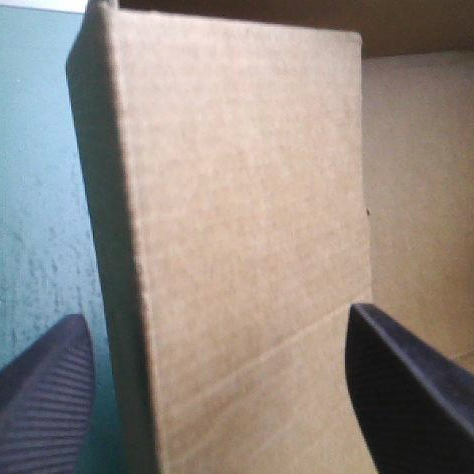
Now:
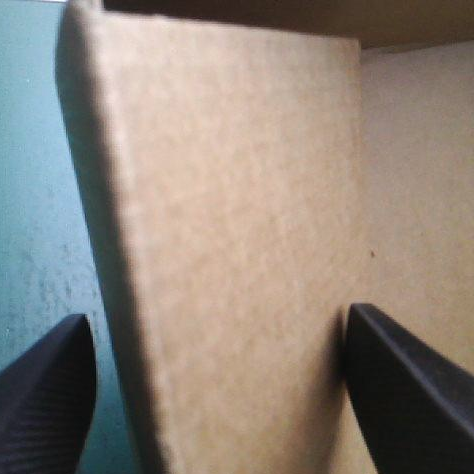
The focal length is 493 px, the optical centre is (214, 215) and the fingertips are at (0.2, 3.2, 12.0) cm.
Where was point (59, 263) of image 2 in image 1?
[47, 244]
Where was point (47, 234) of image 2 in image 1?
[35, 218]
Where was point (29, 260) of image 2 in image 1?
[19, 240]
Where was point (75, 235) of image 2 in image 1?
[61, 219]
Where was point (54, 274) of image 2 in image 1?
[42, 253]
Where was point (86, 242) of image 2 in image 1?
[71, 226]
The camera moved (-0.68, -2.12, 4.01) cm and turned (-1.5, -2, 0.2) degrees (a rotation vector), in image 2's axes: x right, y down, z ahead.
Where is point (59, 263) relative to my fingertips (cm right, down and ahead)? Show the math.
Match in image 1: (47, 244)
Lens distortion: small
Without the rotation = (47, 244) rotated by (1.5, 2, -0.2) degrees = (66, 231)
Disparity in y = 231 - 263 = -32 px
Pixels from centre = 231 - 215 = 16 px
Depth = (focal length * move down - pixels from centre * move ahead) / disparity = (493 * (-2.12) - 16 * 4.01) / (-32) = (-1045.16 - 64.16) / (-32) = -1109.32 / (-32) = 34.7 cm
Right of the camera = (x - centre x) * depth / focal length = (59 - 214) * 34.7 / 493 = -10.9 cm
Down from the camera = (y - centre y) * depth / focal length = (263 - 215) * 34.7 / 493 = 3.4 cm
Offset = (right, down, depth) - fingertips = (-10.9, 3.4, 34.7) - (0.2, 3.2, 12.0) = (-11.1, 0.2, 22.7) cm
Would closing now pinch that exact spot? no
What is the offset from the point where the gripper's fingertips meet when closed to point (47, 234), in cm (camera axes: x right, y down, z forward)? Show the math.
Match in image 1: (35, 218)
Lens distortion: small
Without the rotation = (35, 218) rotated by (1.5, 2, -0.2) degrees = (54, 206)
Disparity in y = 206 - 234 = -28 px
Pixels from centre = 206 - 215 = -9 px
Depth = (focal length * move down - pixels from centre * move ahead) / disparity = (493 * (-2.12) - (-9) * 4.01) / (-28) = (-1045.16 - (-36.09)) / (-28) = -1009.07 / (-28) = 36.0 cm
Right of the camera = (x - centre x) * depth / focal length = (47 - 214) * 36.0 / 493 = -12.2 cm
Down from the camera = (y - centre y) * depth / focal length = (234 - 215) * 36.0 / 493 = 1.4 cm
Offset = (right, down, depth) - fingertips = (-12.2, 1.4, 36.0) - (0.2, 3.2, 12.0) = (-12.4, -1.8, 24.0) cm
Would closing now pinch that exact spot? no
